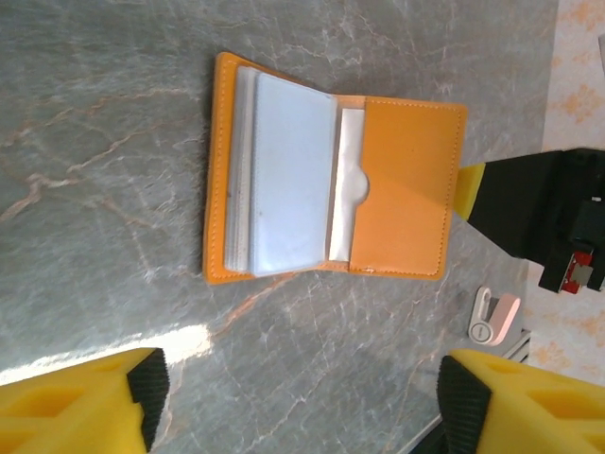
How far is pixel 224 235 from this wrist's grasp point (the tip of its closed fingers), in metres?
0.093

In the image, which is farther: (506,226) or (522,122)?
(522,122)

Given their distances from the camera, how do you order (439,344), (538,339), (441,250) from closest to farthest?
(441,250) < (439,344) < (538,339)

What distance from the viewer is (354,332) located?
0.882 ft

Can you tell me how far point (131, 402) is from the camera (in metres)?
0.076

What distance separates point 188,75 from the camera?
0.522 feet

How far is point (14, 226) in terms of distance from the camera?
0.123 meters

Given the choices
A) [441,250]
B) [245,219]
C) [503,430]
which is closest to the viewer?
[503,430]

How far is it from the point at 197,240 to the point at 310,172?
68 mm

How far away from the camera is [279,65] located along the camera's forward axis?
193 mm

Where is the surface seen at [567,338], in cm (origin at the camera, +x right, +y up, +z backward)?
(44.5, -18.2, -60.7)

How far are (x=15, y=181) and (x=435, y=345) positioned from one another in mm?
367

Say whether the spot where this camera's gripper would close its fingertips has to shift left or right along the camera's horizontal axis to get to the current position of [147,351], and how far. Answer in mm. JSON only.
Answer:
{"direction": "left", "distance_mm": 36}

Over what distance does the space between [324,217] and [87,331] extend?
0.126 m

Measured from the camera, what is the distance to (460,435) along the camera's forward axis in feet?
0.268

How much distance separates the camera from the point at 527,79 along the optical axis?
0.486 metres

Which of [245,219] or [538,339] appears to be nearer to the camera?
[245,219]

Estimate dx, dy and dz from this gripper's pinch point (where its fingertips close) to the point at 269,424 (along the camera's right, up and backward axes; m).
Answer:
(-0.018, -0.082, -0.126)

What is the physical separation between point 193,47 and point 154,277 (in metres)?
0.100

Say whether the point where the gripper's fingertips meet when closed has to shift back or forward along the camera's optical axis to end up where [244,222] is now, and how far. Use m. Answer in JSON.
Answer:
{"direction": "forward", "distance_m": 0.079}

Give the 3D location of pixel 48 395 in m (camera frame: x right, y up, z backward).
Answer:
(-0.048, -0.032, -0.071)

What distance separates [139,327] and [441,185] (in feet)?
0.564

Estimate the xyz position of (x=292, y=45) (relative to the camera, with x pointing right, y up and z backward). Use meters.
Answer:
(-0.003, 0.097, -0.198)

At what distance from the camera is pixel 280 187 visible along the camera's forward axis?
18.2 cm

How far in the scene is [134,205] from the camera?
149mm

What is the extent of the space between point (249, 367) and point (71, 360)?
9.0 cm

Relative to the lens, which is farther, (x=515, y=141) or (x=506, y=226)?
(x=515, y=141)
